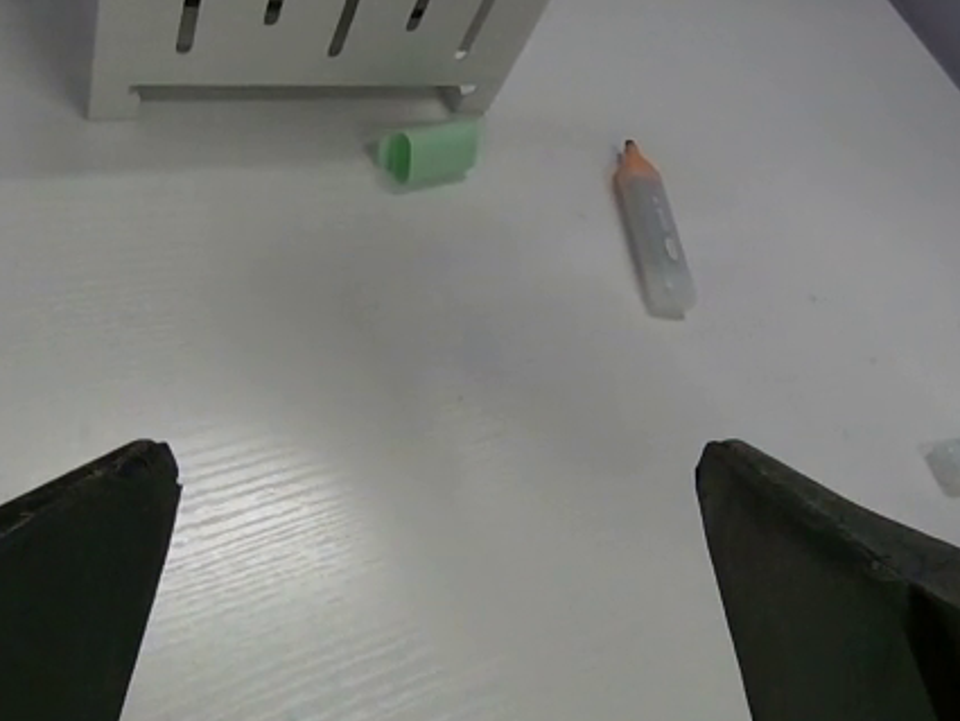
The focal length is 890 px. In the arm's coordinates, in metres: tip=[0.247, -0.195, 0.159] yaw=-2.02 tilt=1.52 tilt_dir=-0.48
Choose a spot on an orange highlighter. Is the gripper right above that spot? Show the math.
Orange highlighter: pixel (651, 229)
Spot straight below the gripper: (259, 688)
Offset right in the picture ≈ 0.154 m
Offset up in the picture ≈ 0.223 m
Picture right, in the arm's axes = (cos(yaw), sin(yaw)) = (cos(-2.02), sin(-2.02)) = (-0.434, -0.901)
Picture up, in the arm's axes = (-sin(yaw), cos(yaw)) = (0.901, -0.434)
Move = offset right × picture right + offset up × picture up = 0.154 × (-0.434, -0.901) + 0.223 × (0.901, -0.434) = (0.134, -0.236) m
Goal = tip + move = (0.247, -0.195) + (0.134, -0.236) = (0.381, -0.431) m
Distance to move = √(0.134² + (-0.236)²) = 0.271 m
Lined up (within 0.02 m)? 0.271 ≥ 0.02, so no
